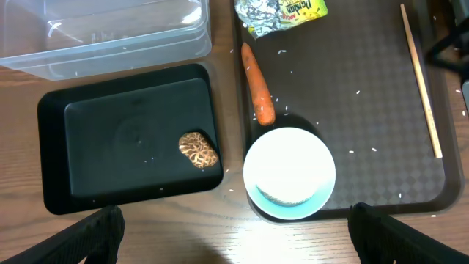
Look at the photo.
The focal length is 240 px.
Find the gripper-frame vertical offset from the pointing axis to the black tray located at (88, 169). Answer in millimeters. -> Down: 151 millimeters
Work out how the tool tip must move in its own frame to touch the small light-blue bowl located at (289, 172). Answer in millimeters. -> Right: 78 millimeters / down: 133 millimeters / forward: 214 millimeters
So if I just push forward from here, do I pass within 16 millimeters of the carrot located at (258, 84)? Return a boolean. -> False
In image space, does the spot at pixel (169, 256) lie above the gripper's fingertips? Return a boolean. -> False
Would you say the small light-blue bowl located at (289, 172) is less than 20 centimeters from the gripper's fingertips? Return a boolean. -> False
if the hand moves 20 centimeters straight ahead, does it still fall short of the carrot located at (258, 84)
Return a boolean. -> True
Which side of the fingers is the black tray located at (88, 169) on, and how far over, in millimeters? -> Left: 240 millimeters
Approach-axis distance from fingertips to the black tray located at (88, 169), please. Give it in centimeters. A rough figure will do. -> 25 centimeters
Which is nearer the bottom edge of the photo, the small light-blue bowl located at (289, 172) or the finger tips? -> The finger tips
